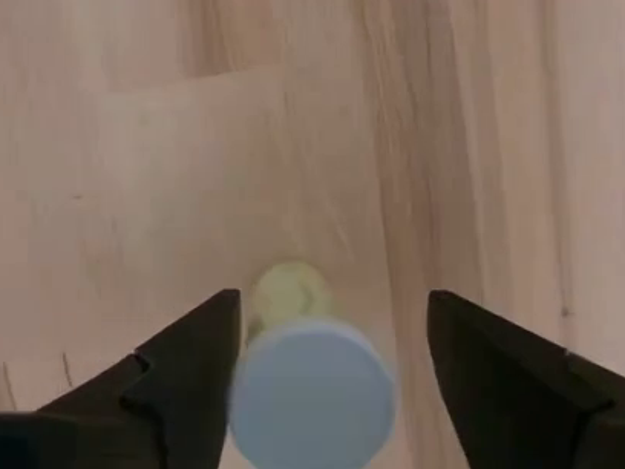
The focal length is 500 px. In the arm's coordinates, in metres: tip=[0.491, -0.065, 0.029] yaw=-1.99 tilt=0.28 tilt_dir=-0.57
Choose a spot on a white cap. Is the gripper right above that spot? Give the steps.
White cap: at (313, 406)
Spot straight below the gripper: (344, 305)
Gap right in the picture ≈ -0.009 m
Gap up in the picture ≈ -0.007 m
Picture right, in the arm's axes = (cos(yaw), sin(yaw)) = (cos(-1.99), sin(-1.99)) = (-0.407, -0.913)
Picture up, in the arm's axes = (-sin(yaw), cos(yaw)) = (0.913, -0.407)
Move = gap right * picture right + gap up * picture up = -0.009 * (-0.407, -0.913) + (-0.007) * (0.913, -0.407) = (-0.003, 0.011) m
New position = tip + move = (0.491, -0.065) + (-0.003, 0.011) = (0.488, -0.054) m
Distance to move = sqrt((-0.003)^2 + 0.011^2) = 0.011 m
Lined up (within 0.02 m)? 0.011 < 0.02, so yes
